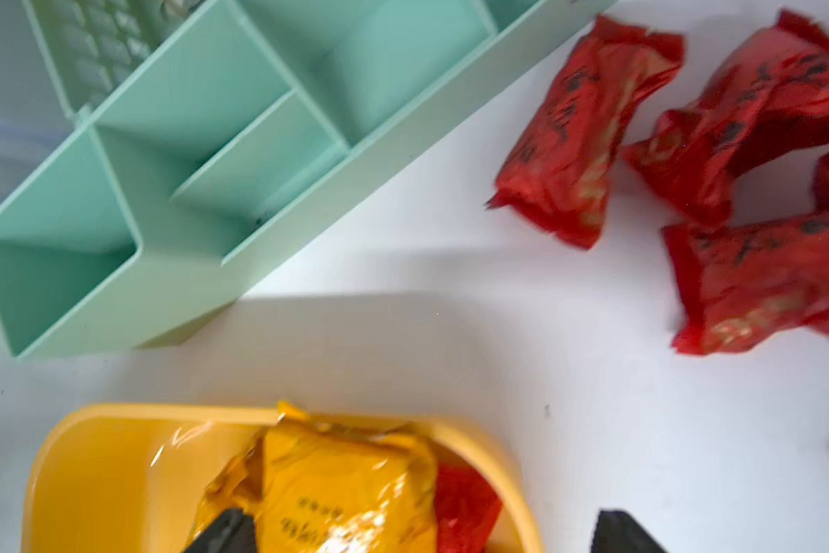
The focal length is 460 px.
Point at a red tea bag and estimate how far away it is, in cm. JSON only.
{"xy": [798, 89], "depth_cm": 15.9}
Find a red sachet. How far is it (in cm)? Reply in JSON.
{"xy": [624, 63], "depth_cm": 18.4}
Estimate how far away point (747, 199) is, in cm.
20.1
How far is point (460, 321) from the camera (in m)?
0.232
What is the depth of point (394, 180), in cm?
24.9
